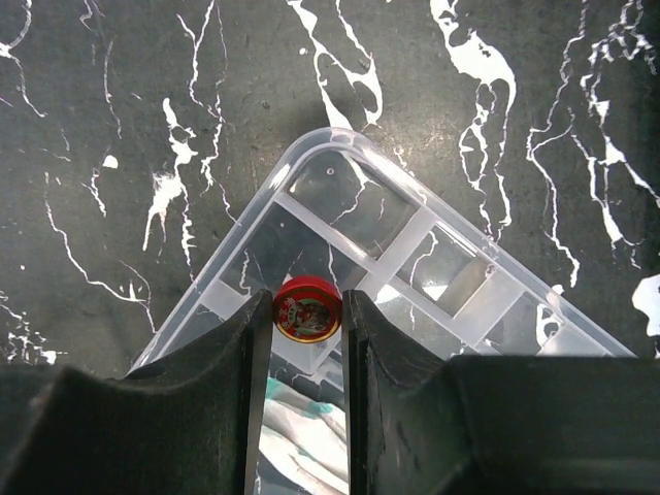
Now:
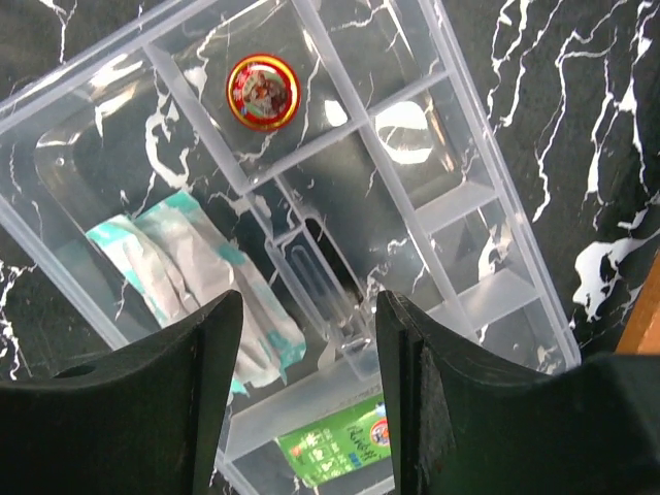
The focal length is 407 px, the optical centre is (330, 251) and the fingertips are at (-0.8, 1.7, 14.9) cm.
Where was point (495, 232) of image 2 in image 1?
[541, 310]
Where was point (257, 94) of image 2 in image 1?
[302, 318]
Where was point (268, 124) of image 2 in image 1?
[321, 336]
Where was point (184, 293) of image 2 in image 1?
[298, 456]
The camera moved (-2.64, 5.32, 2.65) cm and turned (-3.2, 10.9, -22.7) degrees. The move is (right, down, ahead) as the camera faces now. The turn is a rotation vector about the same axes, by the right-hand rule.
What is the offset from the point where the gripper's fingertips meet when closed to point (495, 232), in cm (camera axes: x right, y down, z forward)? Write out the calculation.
Same point in image 1: (541, 310)
Lens distortion: small
Without the rotation = (541, 310) rotated by (3.2, -10.9, 22.7) degrees = (420, 341)
Parallax in y = 341 − 232 = 109 px
Pixels from centre = 341 − 251 = 90 px
Depth = (focal length × move down − pixels from centre × move ahead) ÷ parallax = (407 × 5.32 − 90 × 2.65) ÷ 109 = (2165.24 − 238.5) ÷ 109 = 1926.74 ÷ 109 = 17.7 cm
Right of the camera = (x − centre x) × depth ÷ focal length = (495 − 330) × 17.7 ÷ 407 = 7.2 cm
Down from the camera = (y − centre y) × depth ÷ focal length = (232 − 251) × 17.7 ÷ 407 = -0.8 cm
Offset = (right, down, depth) − fingertips = (7.2, -0.8, 17.7) − (-0.8, 1.7, 14.9) = (8.0, -2.5, 2.8) cm
Between the fingers? no
